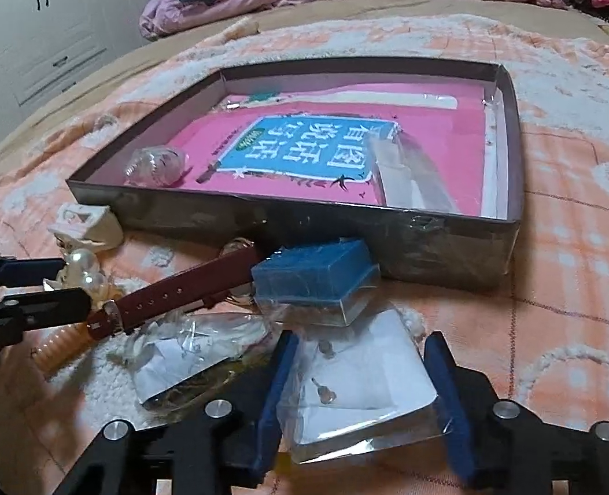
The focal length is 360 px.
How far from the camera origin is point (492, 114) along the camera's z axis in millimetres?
248

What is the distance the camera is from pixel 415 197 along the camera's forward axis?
0.535ft

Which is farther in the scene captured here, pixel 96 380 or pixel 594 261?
pixel 96 380

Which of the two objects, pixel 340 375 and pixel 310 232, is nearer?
pixel 340 375

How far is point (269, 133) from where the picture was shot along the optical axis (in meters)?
0.273

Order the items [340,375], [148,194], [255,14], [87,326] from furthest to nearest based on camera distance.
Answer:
[255,14] > [148,194] > [87,326] > [340,375]

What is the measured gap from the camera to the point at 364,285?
0.443ft

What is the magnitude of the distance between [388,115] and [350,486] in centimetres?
25.8

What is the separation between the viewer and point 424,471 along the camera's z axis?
0.097 meters

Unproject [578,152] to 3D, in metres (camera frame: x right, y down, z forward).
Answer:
(0.194, -0.072, 0.194)

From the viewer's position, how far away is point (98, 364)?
0.162 meters

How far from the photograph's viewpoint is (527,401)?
3.98 inches

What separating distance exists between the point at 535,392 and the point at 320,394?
0.080 m

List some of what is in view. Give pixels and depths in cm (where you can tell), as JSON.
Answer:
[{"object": "box", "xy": [307, 226], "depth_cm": 14.9}, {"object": "clear earring packet", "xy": [360, 383]}]

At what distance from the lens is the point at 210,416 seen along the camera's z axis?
0.249ft

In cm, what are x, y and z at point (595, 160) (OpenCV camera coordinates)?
(20.3, -6.5, 18.4)

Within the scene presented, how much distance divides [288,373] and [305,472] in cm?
4.4

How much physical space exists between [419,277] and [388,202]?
0.038 metres
